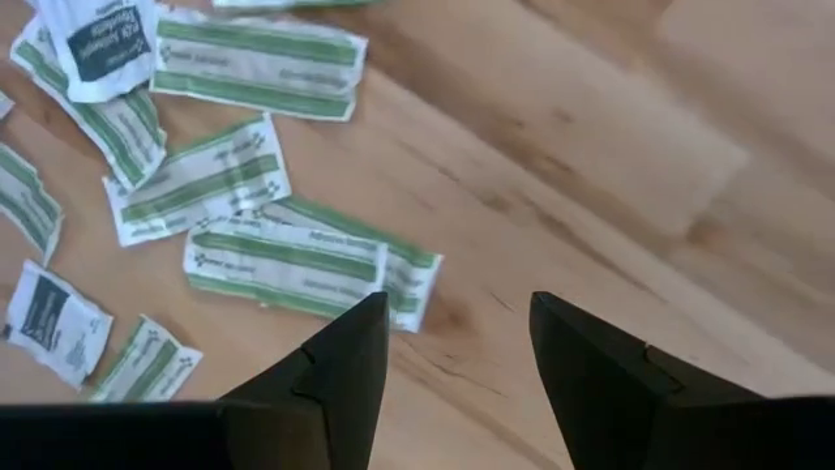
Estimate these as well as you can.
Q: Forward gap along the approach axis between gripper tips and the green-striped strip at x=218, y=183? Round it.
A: 8cm.
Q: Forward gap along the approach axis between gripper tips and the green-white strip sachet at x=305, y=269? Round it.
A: 6cm.
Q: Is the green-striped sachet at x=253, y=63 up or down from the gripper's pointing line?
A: Up.
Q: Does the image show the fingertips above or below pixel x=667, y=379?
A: Above.
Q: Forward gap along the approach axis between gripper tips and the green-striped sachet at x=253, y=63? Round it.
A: 8cm.
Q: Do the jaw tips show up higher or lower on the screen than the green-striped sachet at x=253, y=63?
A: Lower.
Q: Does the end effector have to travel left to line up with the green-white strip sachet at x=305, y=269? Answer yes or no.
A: Yes.
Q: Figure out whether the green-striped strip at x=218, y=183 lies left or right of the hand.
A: Left.
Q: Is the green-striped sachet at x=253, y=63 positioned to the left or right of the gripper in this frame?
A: Left.
